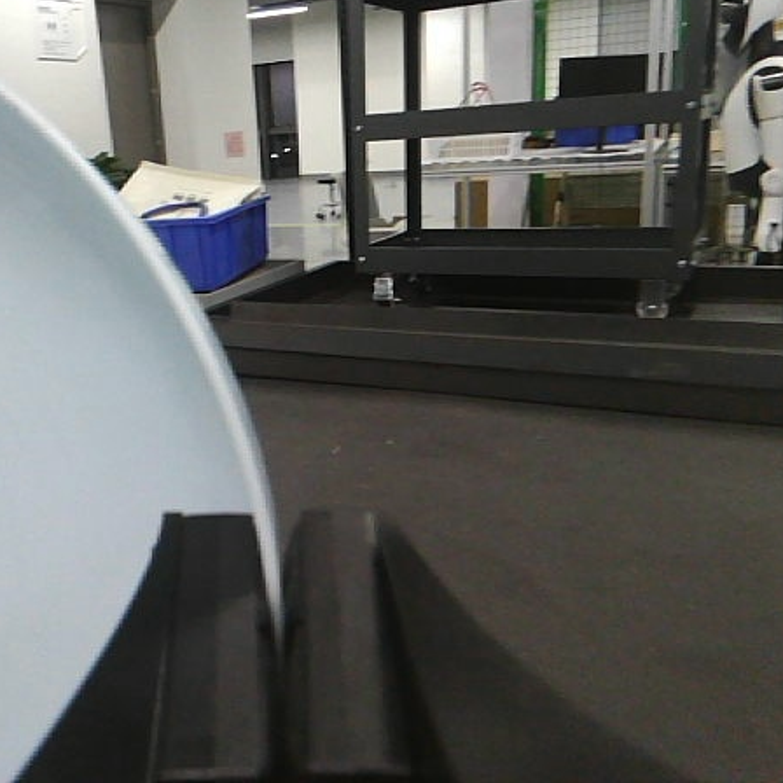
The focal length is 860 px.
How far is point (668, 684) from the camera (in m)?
0.552
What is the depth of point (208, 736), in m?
0.074
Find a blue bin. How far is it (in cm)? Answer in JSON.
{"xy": [214, 249], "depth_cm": 181.6}
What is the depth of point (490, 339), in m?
1.054
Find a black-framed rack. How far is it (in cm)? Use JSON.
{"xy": [544, 254], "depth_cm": 165.6}
